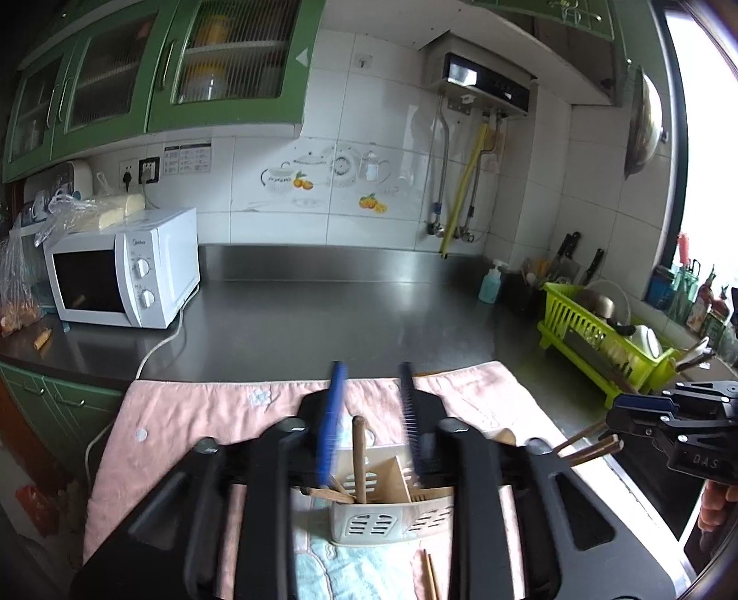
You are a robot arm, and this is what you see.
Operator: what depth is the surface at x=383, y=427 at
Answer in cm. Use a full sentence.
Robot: The depth of the surface at x=383, y=427 is 42.8 cm.
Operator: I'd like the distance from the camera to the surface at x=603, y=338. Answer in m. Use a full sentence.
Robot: The surface at x=603, y=338 has a depth from the camera of 0.537 m.
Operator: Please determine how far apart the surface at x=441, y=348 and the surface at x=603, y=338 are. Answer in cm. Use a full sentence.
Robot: The surface at x=441, y=348 and the surface at x=603, y=338 are 43.7 cm apart.
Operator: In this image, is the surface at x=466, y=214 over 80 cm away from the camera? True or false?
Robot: True
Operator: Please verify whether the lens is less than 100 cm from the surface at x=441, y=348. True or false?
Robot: True
